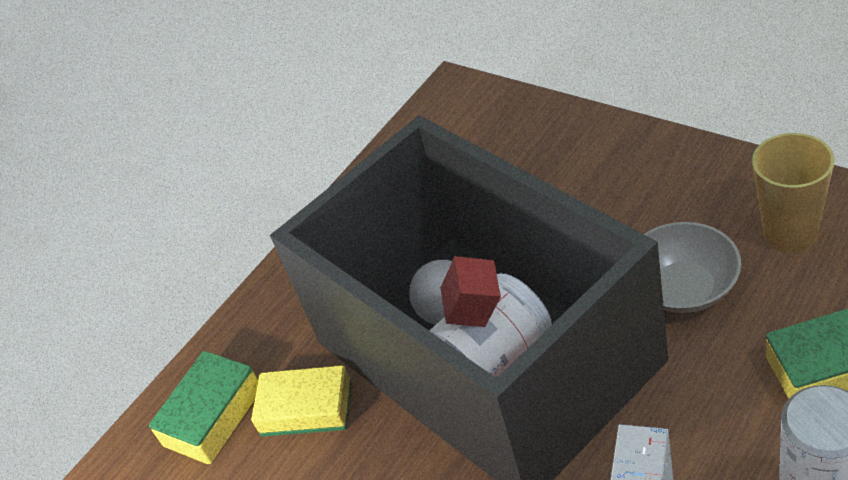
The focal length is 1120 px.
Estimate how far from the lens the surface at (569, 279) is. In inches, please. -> 42.6 in.
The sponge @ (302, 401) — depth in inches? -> 42.9 in.
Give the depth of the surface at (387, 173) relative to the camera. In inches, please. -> 43.8 in.
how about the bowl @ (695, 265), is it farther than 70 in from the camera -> No.
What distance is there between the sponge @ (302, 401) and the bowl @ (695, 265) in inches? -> 16.5 in.
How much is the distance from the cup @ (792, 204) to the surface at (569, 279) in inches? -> 8.8 in.
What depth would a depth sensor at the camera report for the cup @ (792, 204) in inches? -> 41.8 in.
